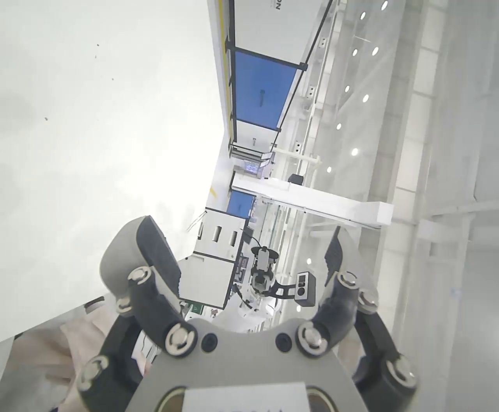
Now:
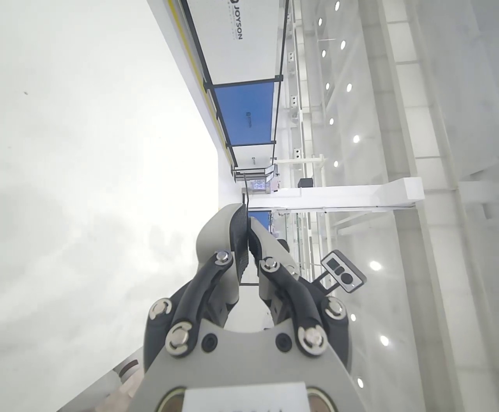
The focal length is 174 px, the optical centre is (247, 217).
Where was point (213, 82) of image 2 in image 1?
[236, 44]
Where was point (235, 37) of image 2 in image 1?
[273, 5]
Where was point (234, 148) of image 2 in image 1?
[238, 122]
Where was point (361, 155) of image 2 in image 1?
[353, 168]
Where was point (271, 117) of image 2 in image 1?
[284, 103]
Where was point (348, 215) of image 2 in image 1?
[323, 221]
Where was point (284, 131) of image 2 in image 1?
[291, 120]
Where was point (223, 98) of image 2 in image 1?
[242, 65]
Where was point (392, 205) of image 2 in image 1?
[362, 223]
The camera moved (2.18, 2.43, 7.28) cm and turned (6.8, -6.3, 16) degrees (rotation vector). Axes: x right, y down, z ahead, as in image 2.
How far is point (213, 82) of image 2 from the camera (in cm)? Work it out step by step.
In image 1: (236, 44)
Lens distortion: small
Without the rotation = (236, 44) rotated by (-6.8, 6.3, -16) degrees = (216, 89)
Parallax in y = 89 - 82 = 7 px, too small to triangulate
Estimated depth ≈ 228.6 cm
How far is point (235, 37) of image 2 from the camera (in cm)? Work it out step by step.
In image 1: (273, 5)
Lens distortion: too large to triangulate
Estimated depth ≈ 182.2 cm
